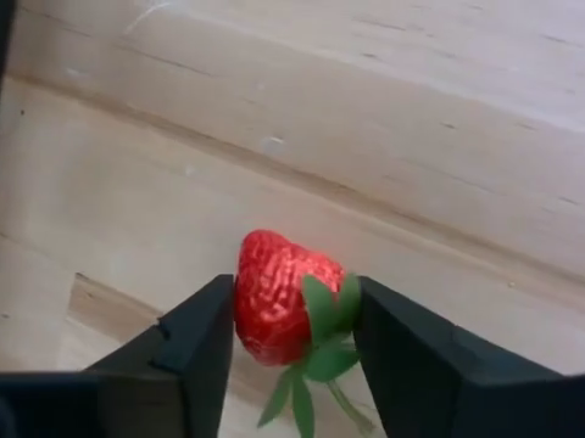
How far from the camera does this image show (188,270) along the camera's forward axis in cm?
12.1

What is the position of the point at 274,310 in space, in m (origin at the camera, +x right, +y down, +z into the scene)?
(-0.004, 0.022, 0.094)

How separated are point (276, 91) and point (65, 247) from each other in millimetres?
88

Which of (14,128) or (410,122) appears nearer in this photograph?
(410,122)

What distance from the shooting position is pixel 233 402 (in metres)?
0.12

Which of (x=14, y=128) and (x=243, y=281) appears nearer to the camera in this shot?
(x=243, y=281)

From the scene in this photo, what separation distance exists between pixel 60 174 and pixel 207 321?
88 millimetres

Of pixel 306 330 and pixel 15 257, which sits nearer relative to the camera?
pixel 306 330

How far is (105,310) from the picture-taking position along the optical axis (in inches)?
5.07

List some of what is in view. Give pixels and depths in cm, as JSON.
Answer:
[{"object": "red toy strawberry", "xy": [284, 298], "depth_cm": 9.5}]

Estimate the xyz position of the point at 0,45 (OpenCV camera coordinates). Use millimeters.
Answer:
(-95, -57, 119)

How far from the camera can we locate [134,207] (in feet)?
0.40

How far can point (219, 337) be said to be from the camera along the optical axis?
0.08 m

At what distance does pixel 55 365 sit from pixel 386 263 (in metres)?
0.12

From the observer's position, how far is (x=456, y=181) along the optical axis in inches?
4.09

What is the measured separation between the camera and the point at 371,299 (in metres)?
0.09

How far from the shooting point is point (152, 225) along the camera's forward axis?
0.12 m

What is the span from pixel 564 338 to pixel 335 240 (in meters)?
0.06
